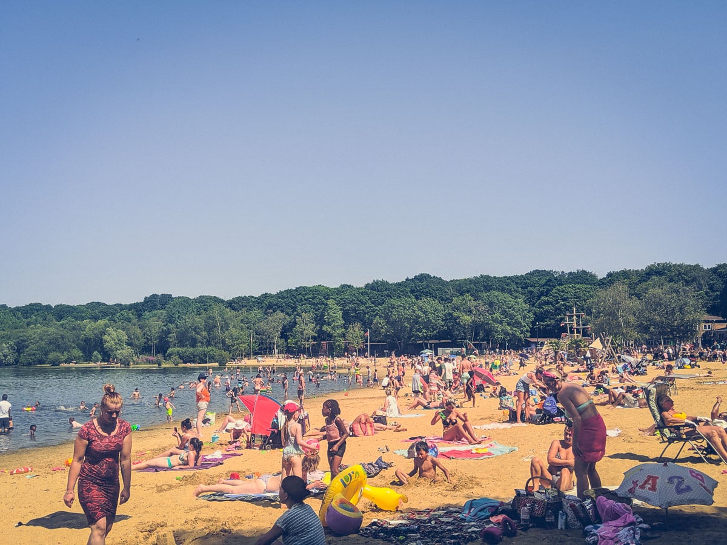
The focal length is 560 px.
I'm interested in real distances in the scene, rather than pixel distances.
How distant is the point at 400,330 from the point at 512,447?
208 ft

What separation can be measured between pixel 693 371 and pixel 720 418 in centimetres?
1912

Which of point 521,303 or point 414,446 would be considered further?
point 521,303

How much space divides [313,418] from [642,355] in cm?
2550

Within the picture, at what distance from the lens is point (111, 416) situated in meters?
5.14

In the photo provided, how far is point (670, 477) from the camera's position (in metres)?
5.72

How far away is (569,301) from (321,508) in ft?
252

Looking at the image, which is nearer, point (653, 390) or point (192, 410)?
point (653, 390)

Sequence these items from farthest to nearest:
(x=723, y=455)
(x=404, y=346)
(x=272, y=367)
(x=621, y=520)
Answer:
1. (x=404, y=346)
2. (x=272, y=367)
3. (x=723, y=455)
4. (x=621, y=520)

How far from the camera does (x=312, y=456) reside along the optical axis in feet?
27.6

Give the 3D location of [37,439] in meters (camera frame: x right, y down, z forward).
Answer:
(-10.14, 5.20, 17.52)

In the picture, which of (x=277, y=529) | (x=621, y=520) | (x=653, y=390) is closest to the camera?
(x=277, y=529)

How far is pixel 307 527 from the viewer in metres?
4.32

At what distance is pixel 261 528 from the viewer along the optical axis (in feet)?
21.9

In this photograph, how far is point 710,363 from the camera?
31641 mm

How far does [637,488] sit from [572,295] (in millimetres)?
77802

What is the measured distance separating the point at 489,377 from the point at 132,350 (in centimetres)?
6862

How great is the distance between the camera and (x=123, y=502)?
5340 mm

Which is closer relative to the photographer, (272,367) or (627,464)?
(627,464)

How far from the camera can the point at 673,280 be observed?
78.4 metres

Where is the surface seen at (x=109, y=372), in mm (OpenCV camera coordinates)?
(-27018, 10659, 59781)

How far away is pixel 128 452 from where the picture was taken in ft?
17.1

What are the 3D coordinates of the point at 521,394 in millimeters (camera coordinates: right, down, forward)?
(3761, 2898, 13352)
